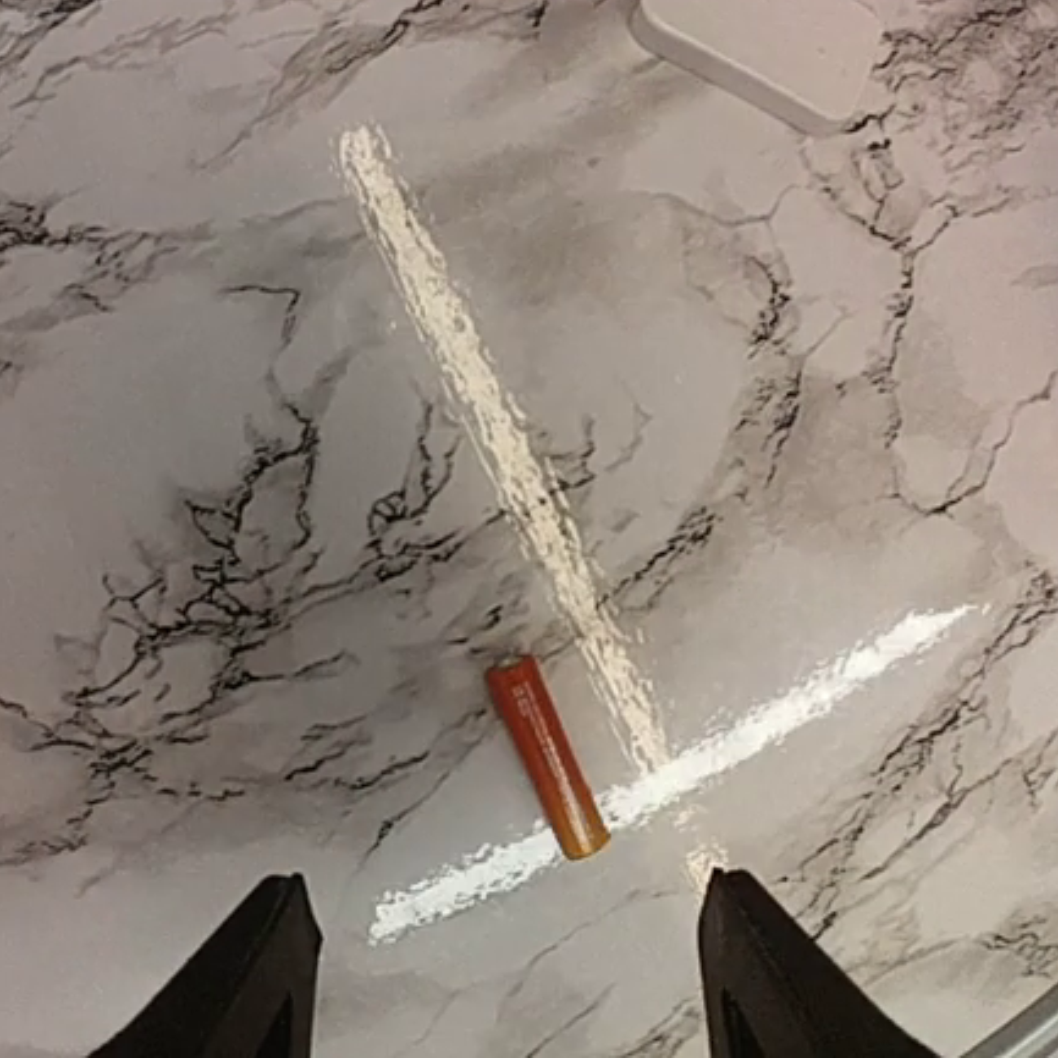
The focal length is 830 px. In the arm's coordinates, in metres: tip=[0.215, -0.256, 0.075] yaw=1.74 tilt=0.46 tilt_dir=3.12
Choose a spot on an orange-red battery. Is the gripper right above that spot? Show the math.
Orange-red battery: at (548, 758)
Spot straight below the gripper: (476, 764)
Offset right in the image ~ 0.014 m
Offset up in the image ~ 0.003 m
Image right, in the arm's axes = (cos(yaw), sin(yaw)) = (cos(1.74), sin(1.74)) = (-0.168, 0.986)
Image up, in the arm's axes = (-sin(yaw), cos(yaw)) = (-0.986, -0.168)
Move = offset right * image right + offset up * image up = 0.014 * (-0.168, 0.986) + 0.003 * (-0.986, -0.168) = (-0.005, 0.013) m
Target = tip + move = (0.215, -0.256) + (-0.005, 0.013) = (0.210, -0.243) m
Length of the move = sqrt((-0.005)**2 + 0.013**2) = 0.014 m
Lined up (within 0.02 m)? 0.014 < 0.02, so yes
